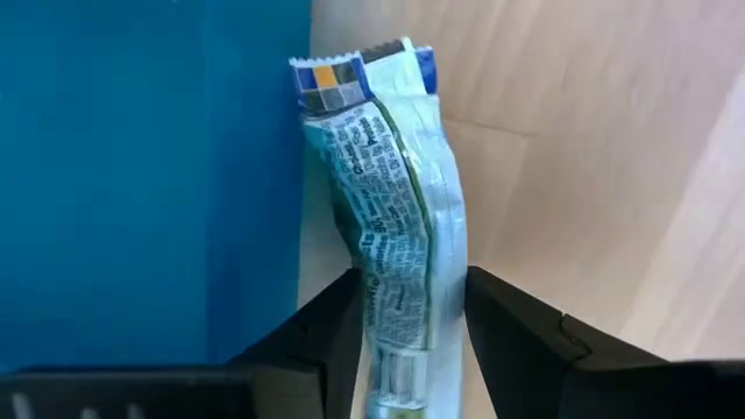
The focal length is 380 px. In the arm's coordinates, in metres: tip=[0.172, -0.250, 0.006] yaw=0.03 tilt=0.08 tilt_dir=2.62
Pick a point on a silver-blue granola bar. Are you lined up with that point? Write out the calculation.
Silver-blue granola bar: at (390, 221)
Where the gripper would land: (410, 279)
Error right in the picture ≈ -0.005 m
Error up in the picture ≈ 0.021 m
Picture right, in the arm's axes = (cos(yaw), sin(yaw)) = (cos(0.03), sin(0.03)) = (1.000, 0.030)
Picture up, in the arm's axes = (-sin(yaw), cos(yaw)) = (-0.030, 1.000)
Move = error right × picture right + error up × picture up = -0.005 × (1.000, 0.030) + 0.021 × (-0.030, 1.000) = (-0.006, 0.021) m
Target = tip + move = (0.172, -0.250) + (-0.006, 0.021) = (0.166, -0.229) m
Distance to move = √((-0.006)² + 0.021²) = 0.022 m
Lined up (within 0.02 m)? 0.022 ≥ 0.02, so no
